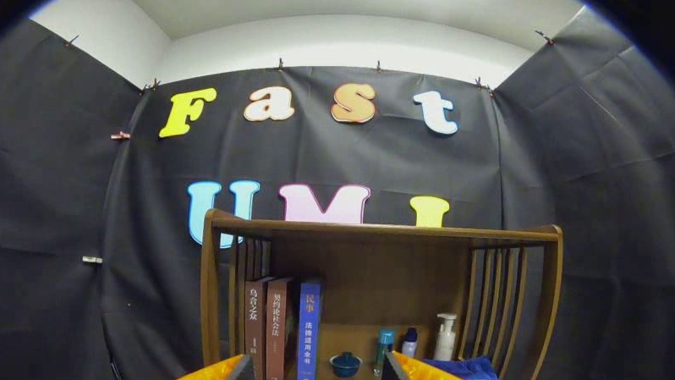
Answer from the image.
The estimated depth of the spot at pixel (x=175, y=92) from the camera is 1.051 metres.
In camera coordinates, the soft cloth near (x=469, y=371) has a depth of 0.376 metres.
The spot at pixel (x=253, y=125) is at a depth of 0.961 metres.
Depth-wise, the spot at pixel (x=161, y=176) exceeds the glazed small bowl near (x=345, y=364) by 0.456 metres.
Of the spot at pixel (x=406, y=88) and the spot at pixel (x=399, y=281), the one nearer the lens is the spot at pixel (x=399, y=281).
From the look of it, the spot at pixel (x=414, y=113) is 0.964 metres from the camera.
The distance from the camera to the spot at pixel (x=135, y=184) is 0.913 metres.
Taking depth into account, the glazed small bowl near (x=345, y=364) and the soft cloth near (x=469, y=371) are 0.264 metres apart.
